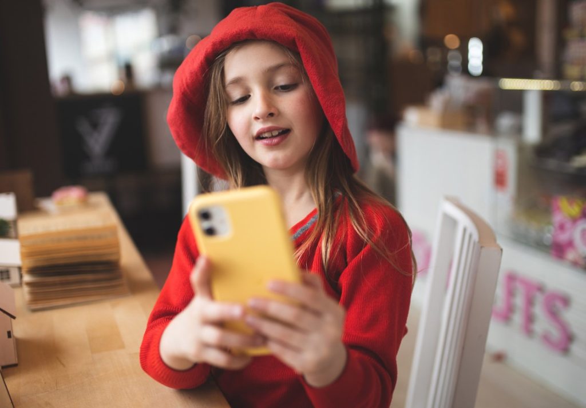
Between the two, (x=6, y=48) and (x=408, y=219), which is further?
(x=408, y=219)

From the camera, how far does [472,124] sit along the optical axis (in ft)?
10.4

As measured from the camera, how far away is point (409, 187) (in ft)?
11.2

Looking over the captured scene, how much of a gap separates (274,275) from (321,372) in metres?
0.12

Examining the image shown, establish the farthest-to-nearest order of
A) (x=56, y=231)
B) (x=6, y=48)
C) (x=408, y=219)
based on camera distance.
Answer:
(x=408, y=219) > (x=6, y=48) > (x=56, y=231)

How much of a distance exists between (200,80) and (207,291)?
20.1 inches

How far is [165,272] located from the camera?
4.20 meters

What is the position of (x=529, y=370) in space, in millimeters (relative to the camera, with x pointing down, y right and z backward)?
(674, 959, -2457)

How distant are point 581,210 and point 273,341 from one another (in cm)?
198

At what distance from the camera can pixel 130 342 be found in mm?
1101

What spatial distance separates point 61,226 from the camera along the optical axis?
1.37 meters

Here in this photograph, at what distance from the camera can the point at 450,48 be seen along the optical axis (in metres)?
5.40

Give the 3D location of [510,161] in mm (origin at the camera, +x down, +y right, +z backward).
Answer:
(-182, 931, -2592)

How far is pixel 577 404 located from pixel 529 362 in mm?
272

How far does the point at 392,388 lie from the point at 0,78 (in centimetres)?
274

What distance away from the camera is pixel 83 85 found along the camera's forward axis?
6.70m

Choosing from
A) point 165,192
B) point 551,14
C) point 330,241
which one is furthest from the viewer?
point 165,192

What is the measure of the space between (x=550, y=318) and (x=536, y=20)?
3203 mm

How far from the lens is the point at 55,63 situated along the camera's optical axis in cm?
652

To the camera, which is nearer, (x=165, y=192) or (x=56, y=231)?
(x=56, y=231)

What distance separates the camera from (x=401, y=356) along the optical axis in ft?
8.81

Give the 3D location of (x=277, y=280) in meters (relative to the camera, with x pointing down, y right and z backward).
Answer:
(0.08, -0.02, -0.60)

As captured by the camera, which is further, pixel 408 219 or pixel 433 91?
pixel 433 91
